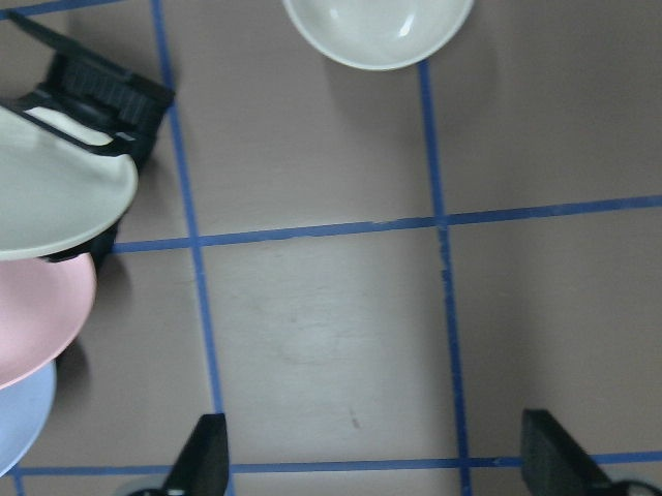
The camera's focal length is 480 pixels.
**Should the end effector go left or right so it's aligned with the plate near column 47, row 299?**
The plate near column 47, row 299? left.

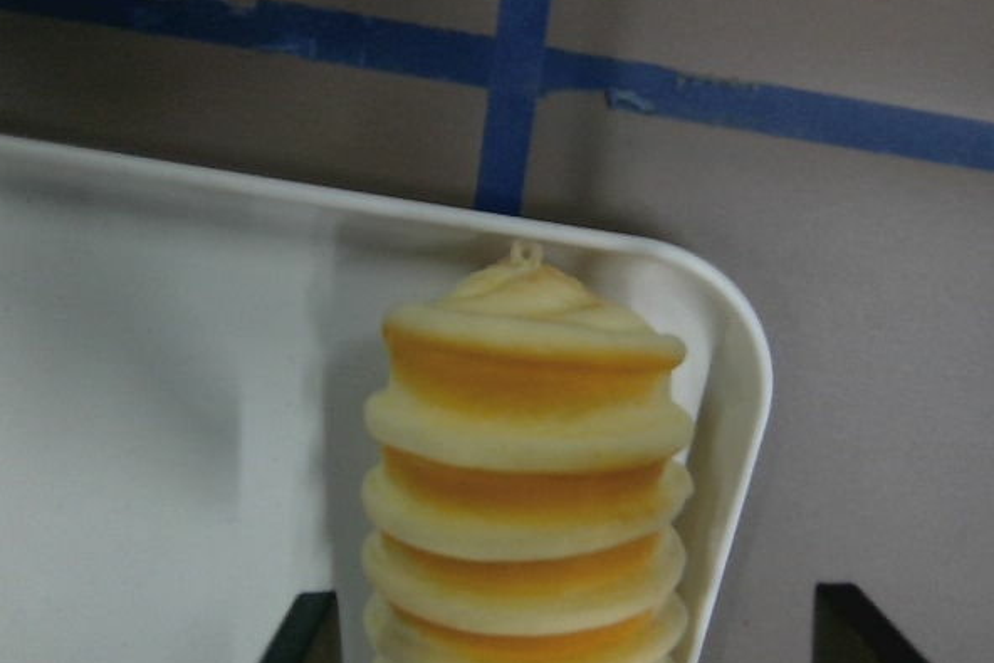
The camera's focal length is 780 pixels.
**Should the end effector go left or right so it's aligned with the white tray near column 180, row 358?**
The white tray near column 180, row 358? left.

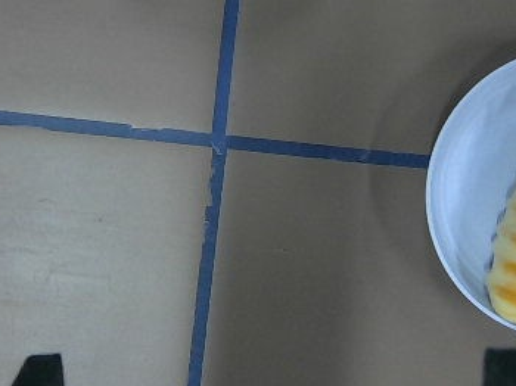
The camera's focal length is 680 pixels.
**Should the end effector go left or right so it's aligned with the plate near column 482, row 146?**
The plate near column 482, row 146? right.

